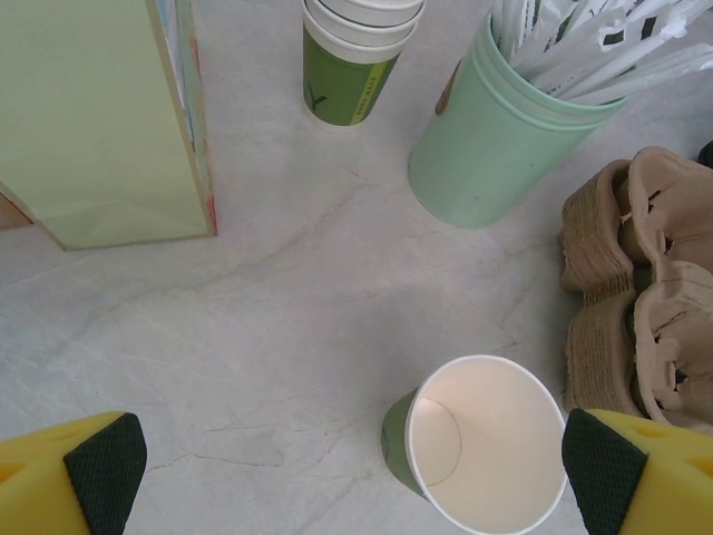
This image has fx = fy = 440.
(1) Distance from camera: which is greater, the point at (125, 502) or the point at (211, 268)?
Solution: point at (211, 268)
(2) I'm wondering how far the point at (670, 60) is from the cup near (481, 457). Report lengths in centimeters. Number only.
Solution: 27.2
(3) How far is the point at (211, 268) away from the point at (64, 342) (centimeters)? Number only.
Solution: 11.1
(4) How far is the point at (379, 213) away from the point at (439, 233) (centimeters)? Number only.
Solution: 5.7
(5) Looking at this photo, what's the depth of the cup near (481, 457) (centimeters)? Number only.
Solution: 30.0
